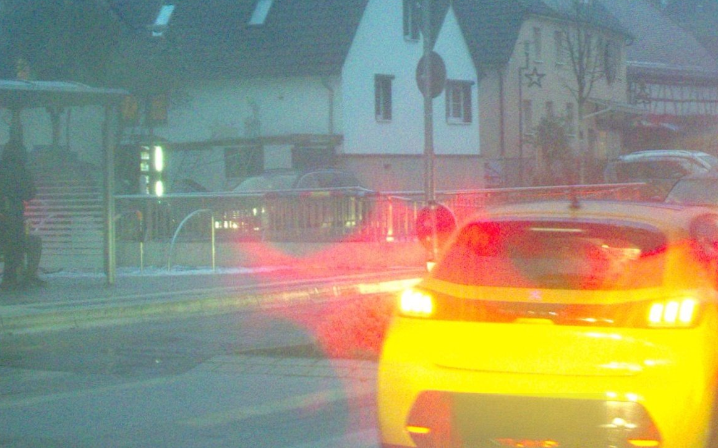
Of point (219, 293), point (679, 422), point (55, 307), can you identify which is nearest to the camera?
point (679, 422)

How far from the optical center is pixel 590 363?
9.57 meters

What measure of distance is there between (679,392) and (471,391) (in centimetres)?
94

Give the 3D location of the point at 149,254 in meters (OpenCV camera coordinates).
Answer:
(-3.05, 0.44, 30.86)

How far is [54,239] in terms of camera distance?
25.4 metres

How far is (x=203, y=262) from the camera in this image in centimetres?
3027

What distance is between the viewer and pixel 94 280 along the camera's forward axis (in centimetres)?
2593

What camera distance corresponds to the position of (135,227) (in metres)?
31.4

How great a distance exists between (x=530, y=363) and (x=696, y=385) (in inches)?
29.7

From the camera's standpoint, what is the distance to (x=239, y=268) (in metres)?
28.3

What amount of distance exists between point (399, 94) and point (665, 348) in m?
50.8

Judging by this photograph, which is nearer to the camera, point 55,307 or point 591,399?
point 591,399

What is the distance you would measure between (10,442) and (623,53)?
1439 inches

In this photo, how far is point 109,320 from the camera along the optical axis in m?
20.9

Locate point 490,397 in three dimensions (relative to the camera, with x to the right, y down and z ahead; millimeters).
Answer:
(599, 786, 9643)

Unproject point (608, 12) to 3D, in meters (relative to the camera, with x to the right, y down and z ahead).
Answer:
(5.51, -4.63, 46.57)

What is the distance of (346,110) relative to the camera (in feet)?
190

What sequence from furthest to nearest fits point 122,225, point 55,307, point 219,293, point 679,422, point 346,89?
point 346,89 → point 122,225 → point 219,293 → point 55,307 → point 679,422

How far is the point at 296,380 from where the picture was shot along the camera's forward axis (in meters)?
15.6

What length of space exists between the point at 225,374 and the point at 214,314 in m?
6.16

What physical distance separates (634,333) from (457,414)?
88cm

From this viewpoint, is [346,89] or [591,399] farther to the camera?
[346,89]

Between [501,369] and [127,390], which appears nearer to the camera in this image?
[501,369]
